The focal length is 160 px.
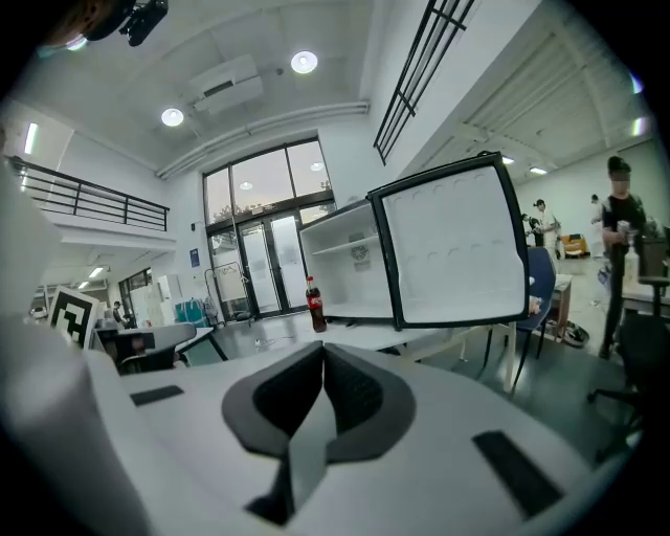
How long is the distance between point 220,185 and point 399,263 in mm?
5203

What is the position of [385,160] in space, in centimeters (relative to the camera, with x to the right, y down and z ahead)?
(139.1, -256.3, 326.9)

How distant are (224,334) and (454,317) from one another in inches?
155.91

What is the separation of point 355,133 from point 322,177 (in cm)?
150.9

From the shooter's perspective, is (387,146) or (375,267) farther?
(387,146)

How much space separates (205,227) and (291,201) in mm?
2556

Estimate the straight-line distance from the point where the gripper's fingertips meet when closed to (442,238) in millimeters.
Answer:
443

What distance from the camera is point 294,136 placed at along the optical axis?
348.8 centimetres

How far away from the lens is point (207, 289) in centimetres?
344.6

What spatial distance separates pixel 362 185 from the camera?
3.40 m

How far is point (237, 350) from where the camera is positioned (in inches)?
86.85

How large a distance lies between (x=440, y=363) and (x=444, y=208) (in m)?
1.43

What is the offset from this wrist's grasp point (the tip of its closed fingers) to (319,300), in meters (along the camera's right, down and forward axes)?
(-0.028, 0.091, 0.548)

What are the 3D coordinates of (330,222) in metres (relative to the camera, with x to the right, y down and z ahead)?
(0.010, -0.195, 0.678)

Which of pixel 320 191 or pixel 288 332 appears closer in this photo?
pixel 288 332

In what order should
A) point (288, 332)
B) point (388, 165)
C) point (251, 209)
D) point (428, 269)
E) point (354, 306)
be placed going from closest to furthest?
point (428, 269), point (354, 306), point (288, 332), point (388, 165), point (251, 209)

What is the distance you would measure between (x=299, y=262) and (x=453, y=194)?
3550 millimetres

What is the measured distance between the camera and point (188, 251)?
134.05 inches

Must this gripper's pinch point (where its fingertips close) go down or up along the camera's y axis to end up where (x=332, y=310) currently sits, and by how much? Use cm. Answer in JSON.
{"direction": "down", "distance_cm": 16.6}

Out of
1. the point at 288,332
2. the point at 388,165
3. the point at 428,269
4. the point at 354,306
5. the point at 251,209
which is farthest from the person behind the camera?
the point at 251,209

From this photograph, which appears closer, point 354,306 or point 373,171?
point 354,306

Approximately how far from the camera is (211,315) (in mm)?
3256

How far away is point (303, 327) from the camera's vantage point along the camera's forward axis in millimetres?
2824

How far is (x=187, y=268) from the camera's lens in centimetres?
340.7

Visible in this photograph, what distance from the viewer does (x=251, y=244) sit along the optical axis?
3.71 meters

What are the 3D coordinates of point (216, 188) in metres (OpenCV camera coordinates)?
(-3.231, -2.257, 3.741)

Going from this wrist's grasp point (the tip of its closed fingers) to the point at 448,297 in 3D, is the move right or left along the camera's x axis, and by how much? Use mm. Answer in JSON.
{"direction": "right", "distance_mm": 346}
